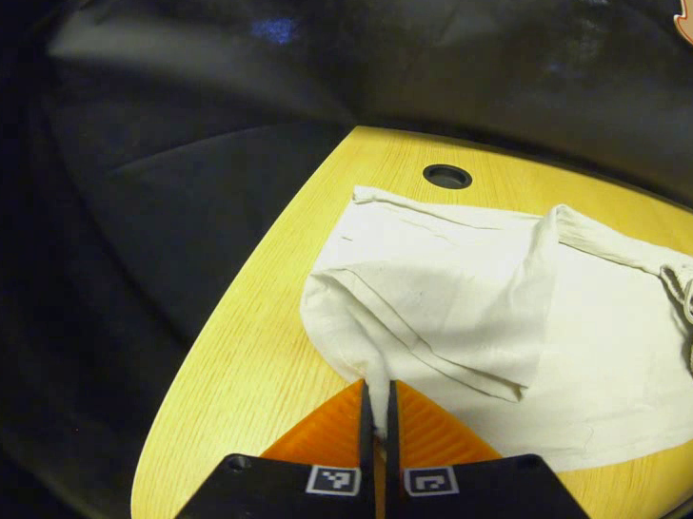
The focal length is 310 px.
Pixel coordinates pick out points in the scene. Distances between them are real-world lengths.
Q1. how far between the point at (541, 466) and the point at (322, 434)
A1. 7.5 cm.

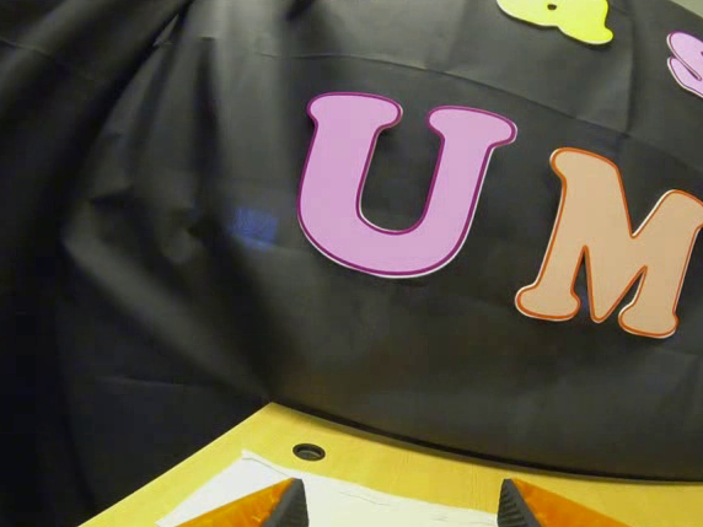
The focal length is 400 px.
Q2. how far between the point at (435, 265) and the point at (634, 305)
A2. 32.5 cm.

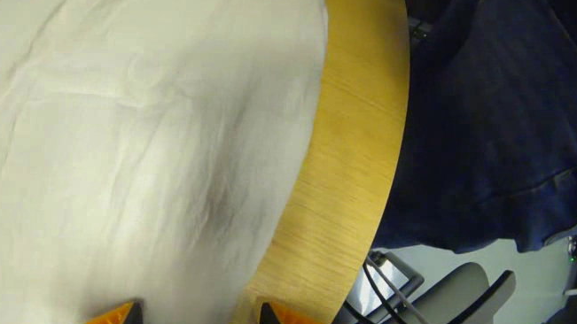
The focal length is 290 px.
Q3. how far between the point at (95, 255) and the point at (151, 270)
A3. 3.1 cm.

